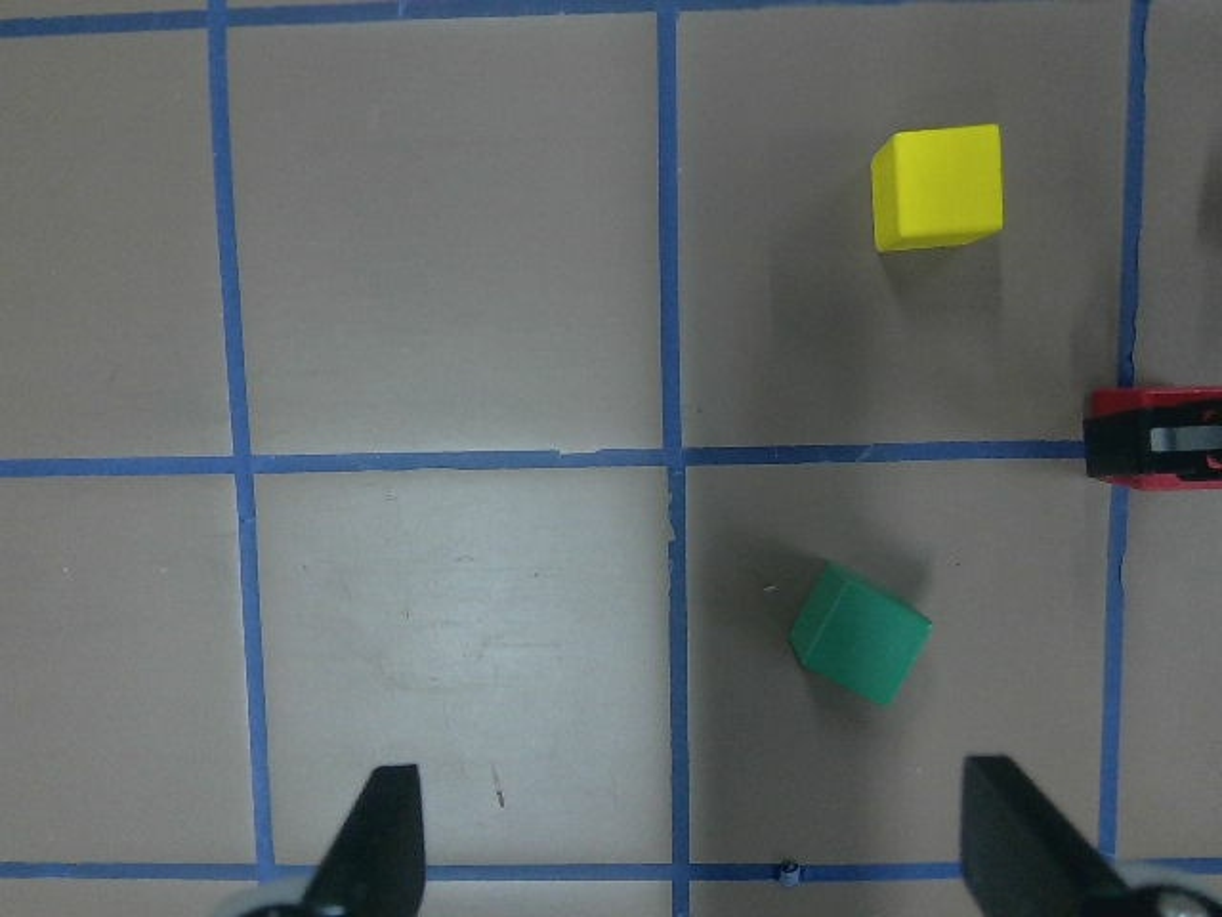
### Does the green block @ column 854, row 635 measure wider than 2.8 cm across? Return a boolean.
True

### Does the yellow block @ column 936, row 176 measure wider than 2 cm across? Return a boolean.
True

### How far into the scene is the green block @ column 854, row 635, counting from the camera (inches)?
Roughly 17.1 in

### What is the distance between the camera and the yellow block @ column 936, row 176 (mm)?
Roughly 415 mm

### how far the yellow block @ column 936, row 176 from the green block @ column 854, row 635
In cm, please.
Roughly 22.2 cm

